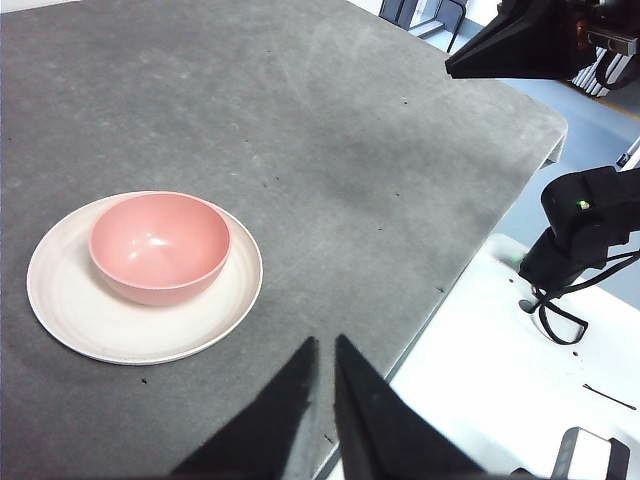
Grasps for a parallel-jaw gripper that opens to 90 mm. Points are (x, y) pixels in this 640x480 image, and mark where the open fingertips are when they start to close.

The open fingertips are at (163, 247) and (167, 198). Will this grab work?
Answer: Yes

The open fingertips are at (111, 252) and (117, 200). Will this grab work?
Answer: No

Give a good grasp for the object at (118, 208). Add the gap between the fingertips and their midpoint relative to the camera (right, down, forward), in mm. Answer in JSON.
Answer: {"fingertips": [[185, 266], [234, 297]], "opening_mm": 59, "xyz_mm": [-113, 40, 438]}

